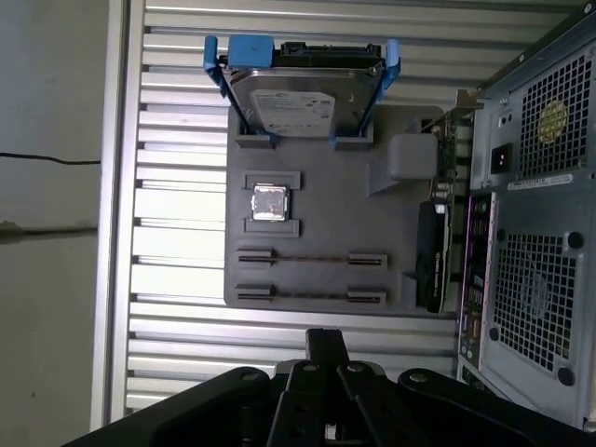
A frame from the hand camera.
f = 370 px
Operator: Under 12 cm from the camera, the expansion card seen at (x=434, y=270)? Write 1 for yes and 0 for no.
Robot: 0
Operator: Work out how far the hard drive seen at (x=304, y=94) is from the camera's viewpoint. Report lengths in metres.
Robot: 0.253 m
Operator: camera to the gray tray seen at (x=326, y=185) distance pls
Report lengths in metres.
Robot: 0.366 m
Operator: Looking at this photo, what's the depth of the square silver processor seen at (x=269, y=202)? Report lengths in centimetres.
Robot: 35.6 cm
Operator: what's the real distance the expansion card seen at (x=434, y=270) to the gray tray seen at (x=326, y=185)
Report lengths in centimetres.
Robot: 13.2 cm
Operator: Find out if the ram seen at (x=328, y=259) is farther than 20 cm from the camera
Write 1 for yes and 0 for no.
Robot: 1
